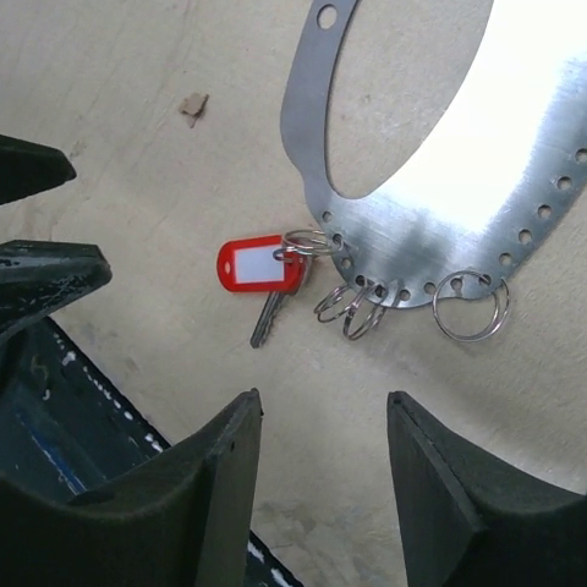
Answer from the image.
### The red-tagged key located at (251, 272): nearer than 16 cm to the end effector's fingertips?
yes

